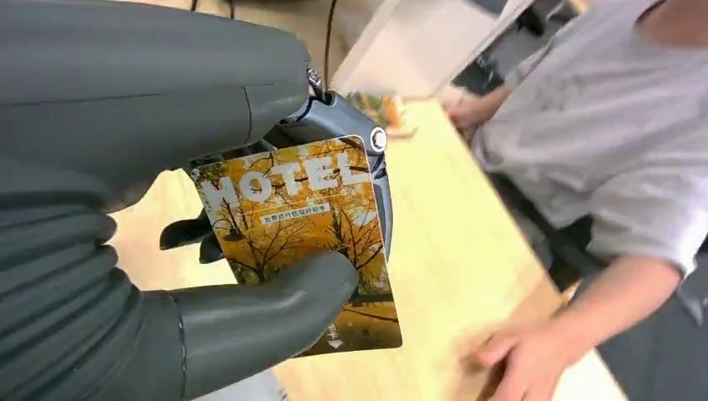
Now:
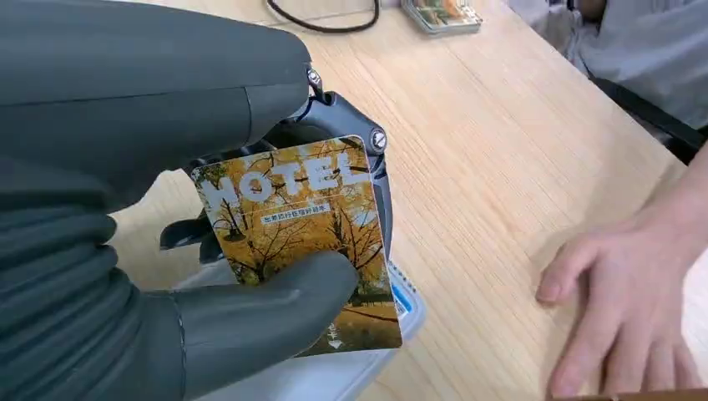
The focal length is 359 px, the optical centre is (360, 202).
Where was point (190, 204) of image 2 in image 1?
hidden
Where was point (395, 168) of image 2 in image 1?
hidden
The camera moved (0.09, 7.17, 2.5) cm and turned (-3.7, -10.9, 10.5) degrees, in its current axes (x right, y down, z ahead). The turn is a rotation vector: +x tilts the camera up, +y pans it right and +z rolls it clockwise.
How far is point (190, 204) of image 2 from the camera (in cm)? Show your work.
Same point in image 1: hidden, so can't triangulate
Depth: about 21.1 cm
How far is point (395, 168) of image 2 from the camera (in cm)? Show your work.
Same point in image 1: hidden, so can't triangulate
Depth: about 27.3 cm
